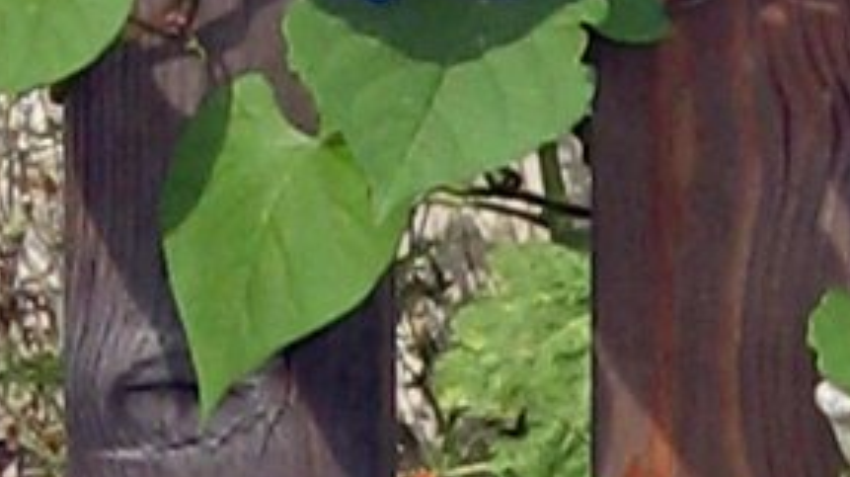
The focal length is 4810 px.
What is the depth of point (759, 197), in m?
0.907
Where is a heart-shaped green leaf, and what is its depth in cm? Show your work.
Position in the image: (265, 235)
Endpoints: (208, 413), (270, 87)
Apparent size = sqrt((270 - 208)**2 + (413 - 87)**2) = 332 px
True size ~ 6.0 cm
Distance from the camera = focal length * true size / apparent size = 4810 * 6.0 / 332 = 86.9 cm
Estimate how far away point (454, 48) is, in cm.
86.0
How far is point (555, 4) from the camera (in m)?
0.865
